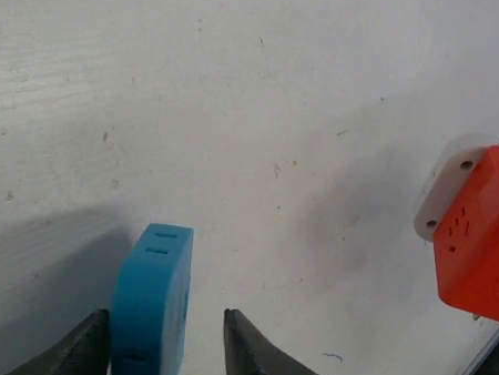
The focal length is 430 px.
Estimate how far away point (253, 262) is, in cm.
23.0
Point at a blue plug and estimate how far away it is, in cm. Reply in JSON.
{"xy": [149, 304], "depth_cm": 12.5}
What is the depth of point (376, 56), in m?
0.279
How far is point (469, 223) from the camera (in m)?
0.199
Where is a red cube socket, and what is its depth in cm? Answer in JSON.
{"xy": [487, 235], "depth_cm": 18.1}
